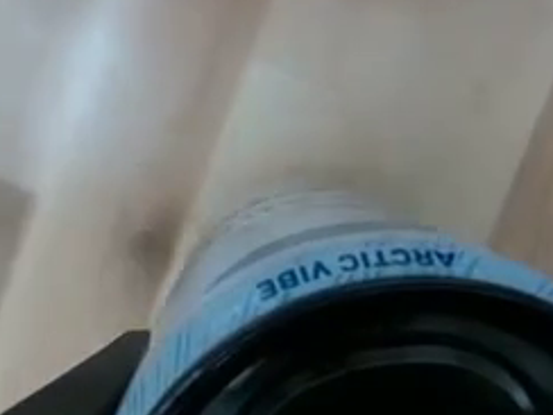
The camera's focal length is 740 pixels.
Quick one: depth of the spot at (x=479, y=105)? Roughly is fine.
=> 0.22 m
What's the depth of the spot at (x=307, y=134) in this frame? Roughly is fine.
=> 0.22 m
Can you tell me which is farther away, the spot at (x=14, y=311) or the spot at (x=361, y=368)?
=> The spot at (x=14, y=311)
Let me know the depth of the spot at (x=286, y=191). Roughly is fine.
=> 0.22 m
